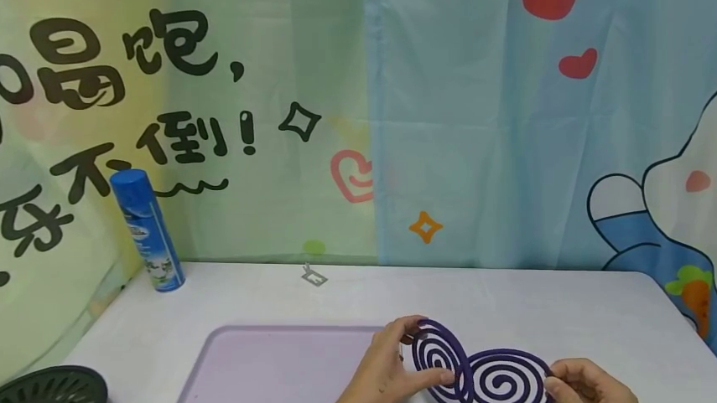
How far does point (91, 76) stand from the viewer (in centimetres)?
56.6

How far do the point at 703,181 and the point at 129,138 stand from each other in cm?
89.8

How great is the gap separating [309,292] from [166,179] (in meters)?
0.333

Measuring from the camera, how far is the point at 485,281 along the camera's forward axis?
0.746 metres

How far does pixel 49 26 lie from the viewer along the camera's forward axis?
1.728 ft

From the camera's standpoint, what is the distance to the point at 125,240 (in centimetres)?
74.9

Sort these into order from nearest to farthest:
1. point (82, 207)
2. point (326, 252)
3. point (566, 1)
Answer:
point (566, 1), point (82, 207), point (326, 252)

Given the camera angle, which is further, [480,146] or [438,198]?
[438,198]

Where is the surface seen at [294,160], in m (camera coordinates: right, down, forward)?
(-0.111, -0.080, 0.733)

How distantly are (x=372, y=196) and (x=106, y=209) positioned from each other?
0.426 m

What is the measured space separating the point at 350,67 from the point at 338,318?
17.59 inches

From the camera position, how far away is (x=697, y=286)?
0.687 metres

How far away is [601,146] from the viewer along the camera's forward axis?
665 millimetres

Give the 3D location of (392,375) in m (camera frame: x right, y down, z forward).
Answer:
(0.039, 0.214, 0.462)

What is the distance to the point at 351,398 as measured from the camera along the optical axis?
43.7 centimetres

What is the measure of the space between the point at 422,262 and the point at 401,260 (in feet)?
0.139

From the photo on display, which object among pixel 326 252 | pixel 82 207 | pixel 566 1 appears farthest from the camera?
pixel 326 252

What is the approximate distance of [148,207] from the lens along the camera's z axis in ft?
2.201

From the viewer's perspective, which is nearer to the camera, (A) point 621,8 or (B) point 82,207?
(A) point 621,8

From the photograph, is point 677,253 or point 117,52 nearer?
point 117,52

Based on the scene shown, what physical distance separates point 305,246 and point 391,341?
0.386 metres

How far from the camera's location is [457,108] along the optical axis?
62.2 cm

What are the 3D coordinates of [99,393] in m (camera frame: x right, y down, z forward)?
(-0.319, 0.265, 0.548)
